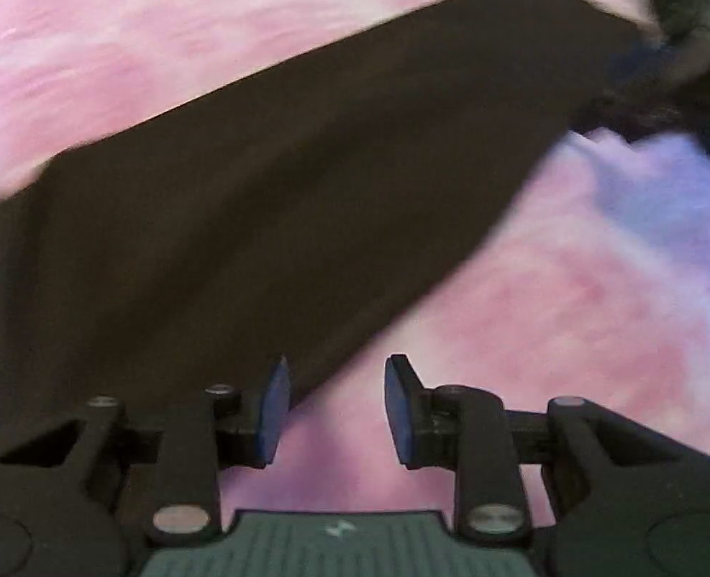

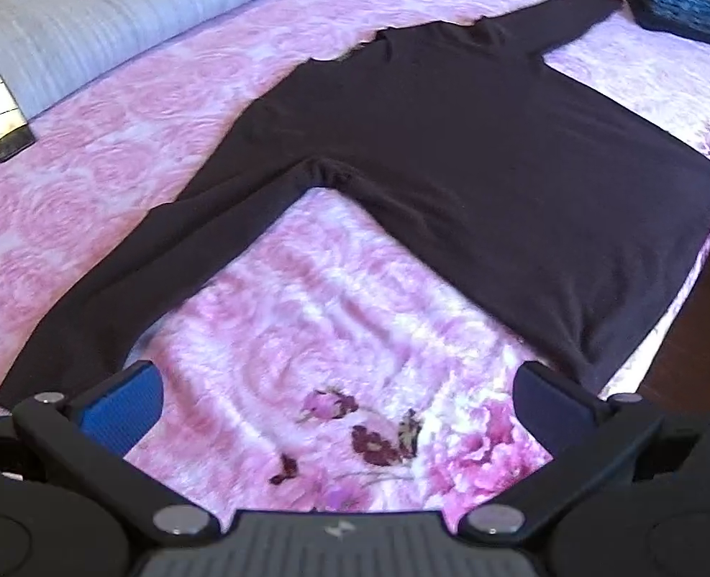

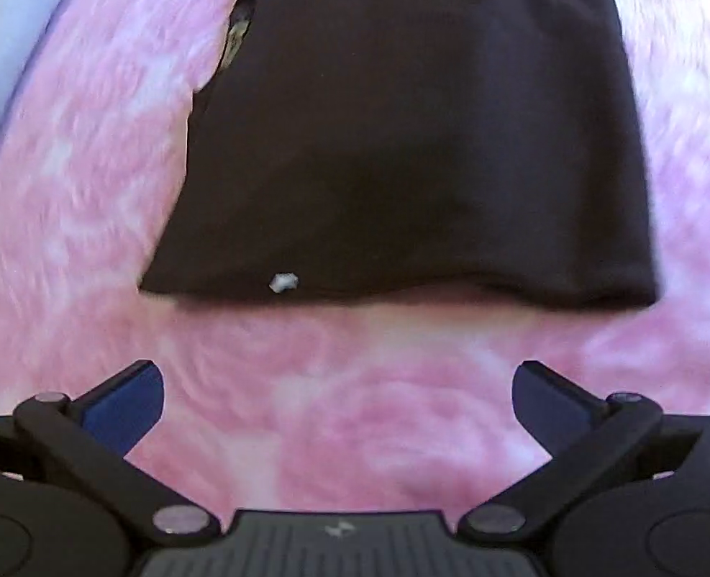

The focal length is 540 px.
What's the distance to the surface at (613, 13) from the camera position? approximately 284 mm
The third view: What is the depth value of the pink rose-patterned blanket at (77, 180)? approximately 464 mm
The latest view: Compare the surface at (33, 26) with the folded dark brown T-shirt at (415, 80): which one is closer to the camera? the folded dark brown T-shirt at (415, 80)
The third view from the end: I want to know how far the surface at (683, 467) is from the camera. approximately 68 mm
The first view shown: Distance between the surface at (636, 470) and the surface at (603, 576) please approximately 24 mm
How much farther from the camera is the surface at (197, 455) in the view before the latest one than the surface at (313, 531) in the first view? 248 mm
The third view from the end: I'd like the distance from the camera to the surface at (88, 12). approximately 307 mm
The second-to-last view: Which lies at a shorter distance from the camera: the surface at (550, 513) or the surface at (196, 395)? the surface at (550, 513)
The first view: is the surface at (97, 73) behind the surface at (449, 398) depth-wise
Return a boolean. true
